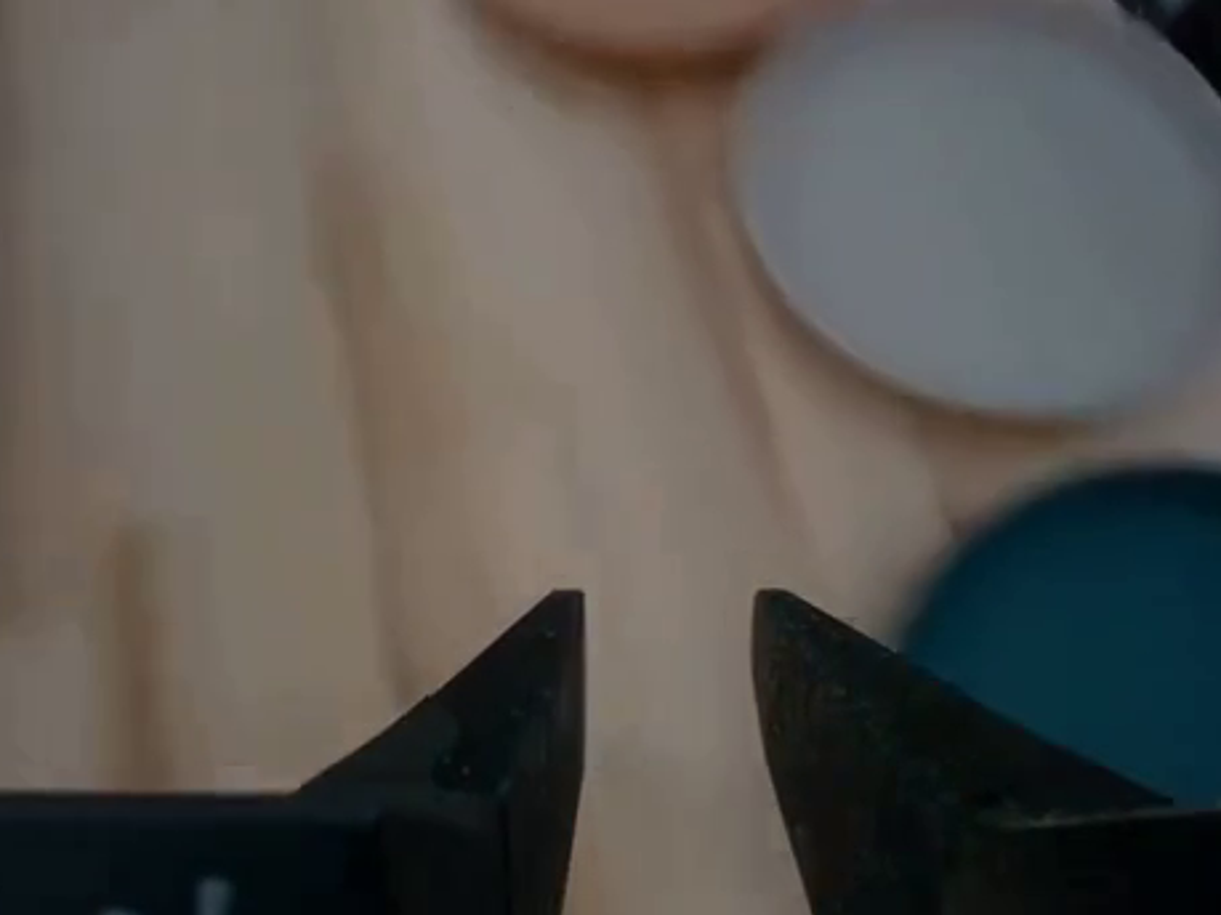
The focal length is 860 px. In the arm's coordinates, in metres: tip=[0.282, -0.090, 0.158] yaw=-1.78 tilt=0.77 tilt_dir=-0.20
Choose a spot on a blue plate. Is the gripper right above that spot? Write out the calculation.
Blue plate: at (1179, 613)
Where the gripper would land: (646, 772)
Gap right in the image ≈ 0.171 m
Gap up in the image ≈ 0.047 m
Image right, in the arm's axes = (cos(yaw), sin(yaw)) = (cos(-1.78), sin(-1.78)) = (-0.208, -0.978)
Image up, in the arm's axes = (-sin(yaw), cos(yaw)) = (0.978, -0.208)
Move = gap right × image right + gap up × image up = 0.171 × (-0.208, -0.978) + 0.047 × (0.978, -0.208) = (0.010, -0.177) m
New position = tip + move = (0.282, -0.090) + (0.010, -0.177) = (0.292, -0.267) m
Distance to move = √(0.010² + (-0.177)²) = 0.177 m
Lined up (within 0.02 m)? 0.177 ≥ 0.02, so no
